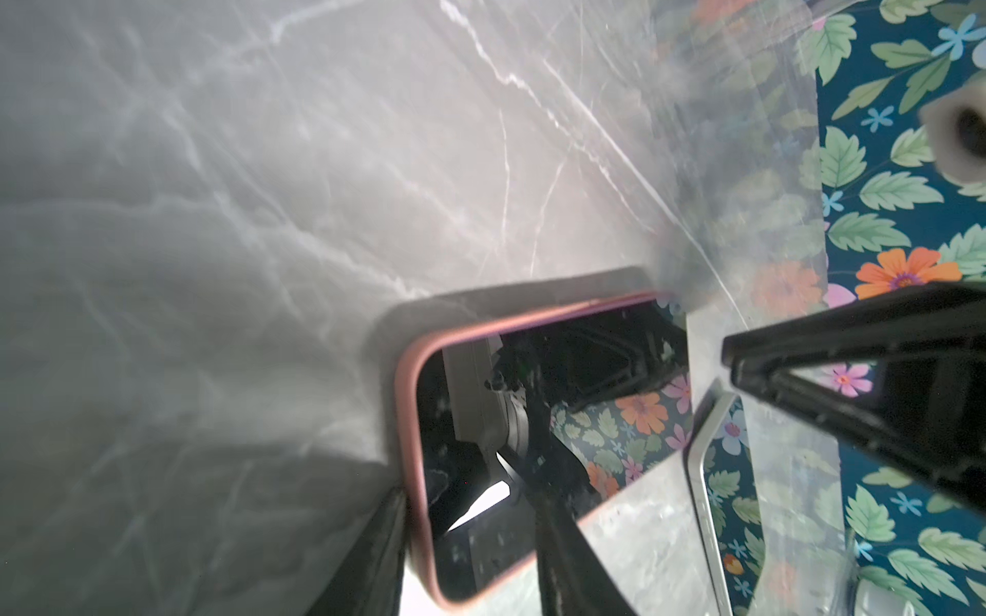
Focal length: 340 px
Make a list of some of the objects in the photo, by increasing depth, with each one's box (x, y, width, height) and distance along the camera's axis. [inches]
- clear plastic sheet: [0, 0, 839, 614]; 3.0 in
- floral fabric: [551, 370, 143, 128]; 5.4 in
- floral fabric: [703, 398, 62, 216]; 8.7 in

